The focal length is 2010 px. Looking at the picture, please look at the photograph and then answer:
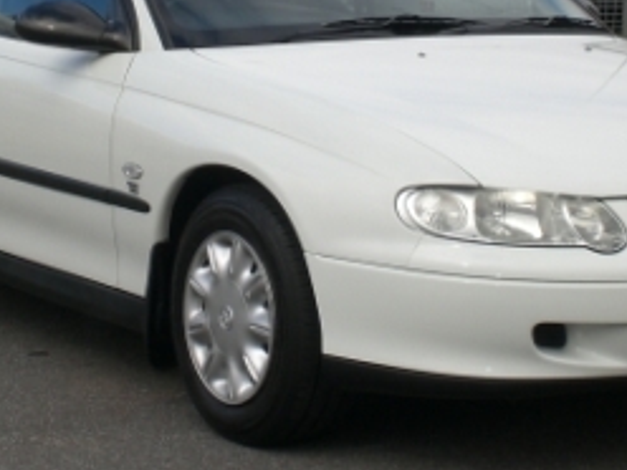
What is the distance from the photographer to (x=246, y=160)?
5165 mm

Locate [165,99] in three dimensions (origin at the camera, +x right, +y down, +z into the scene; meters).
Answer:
(-0.41, -0.37, 5.53)

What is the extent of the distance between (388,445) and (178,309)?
69 centimetres

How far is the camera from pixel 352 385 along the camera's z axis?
4.95m

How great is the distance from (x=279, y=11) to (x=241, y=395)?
4.15ft

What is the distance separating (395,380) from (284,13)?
4.81 feet

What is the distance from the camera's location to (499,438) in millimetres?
5377

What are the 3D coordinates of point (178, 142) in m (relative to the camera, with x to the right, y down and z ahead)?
(-0.36, -0.25, 5.41)

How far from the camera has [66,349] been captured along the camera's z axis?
21.2 ft

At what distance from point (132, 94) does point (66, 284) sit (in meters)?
0.67

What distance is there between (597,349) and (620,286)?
0.58ft

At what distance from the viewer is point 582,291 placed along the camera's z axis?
474 centimetres

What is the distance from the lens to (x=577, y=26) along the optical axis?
6.37 metres

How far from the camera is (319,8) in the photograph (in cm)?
597

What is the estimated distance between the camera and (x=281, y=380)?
507 centimetres

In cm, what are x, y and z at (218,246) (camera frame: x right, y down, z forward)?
(-25, 3, 531)

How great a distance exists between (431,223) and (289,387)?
0.59 metres

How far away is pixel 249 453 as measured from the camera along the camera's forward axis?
5.24 m
